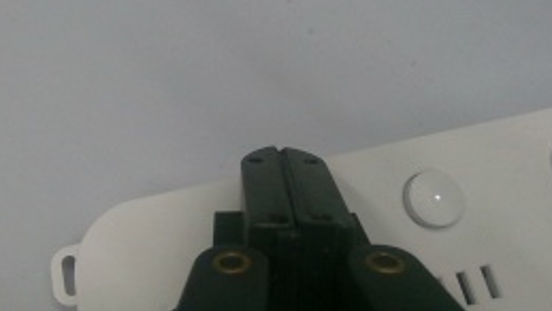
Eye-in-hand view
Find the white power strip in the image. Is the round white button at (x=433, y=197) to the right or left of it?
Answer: left
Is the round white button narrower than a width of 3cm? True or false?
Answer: True
